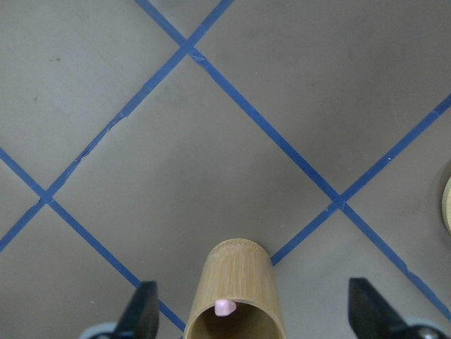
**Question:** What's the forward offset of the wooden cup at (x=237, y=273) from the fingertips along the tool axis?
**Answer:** 12.7 centimeters

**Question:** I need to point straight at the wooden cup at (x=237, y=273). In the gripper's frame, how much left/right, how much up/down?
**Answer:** 0.4 centimeters left, 4.6 centimeters down

